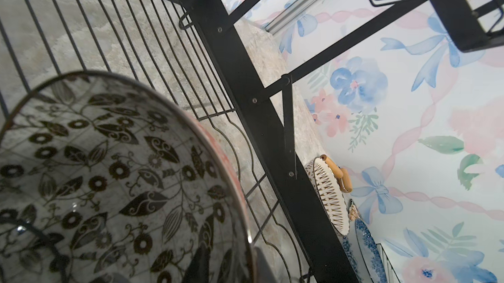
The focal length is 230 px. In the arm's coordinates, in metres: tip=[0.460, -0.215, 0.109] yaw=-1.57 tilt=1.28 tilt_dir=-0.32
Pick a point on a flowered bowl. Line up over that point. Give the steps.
Flowered bowl: pixel (107, 169)
Spot straight below the gripper: (169, 269)
Gap right in the picture ≈ -0.045 m
Gap up in the picture ≈ 0.039 m
Picture right, in the arm's axes = (cos(yaw), sin(yaw)) = (cos(-1.57), sin(-1.57)) = (0.001, -1.000)
Picture up, in the arm's axes = (-sin(yaw), cos(yaw)) = (1.000, 0.001)
Move = gap right * picture right + gap up * picture up = -0.045 * (0.001, -1.000) + 0.039 * (1.000, 0.001) = (0.039, 0.045) m
Goal = tip + move = (0.460, -0.215) + (0.039, 0.045) = (0.499, -0.170) m
Distance to move = sqrt(0.039^2 + 0.045^2) = 0.060 m
Lined up to begin with (within 0.02 m)? 0.060 >= 0.02, so no
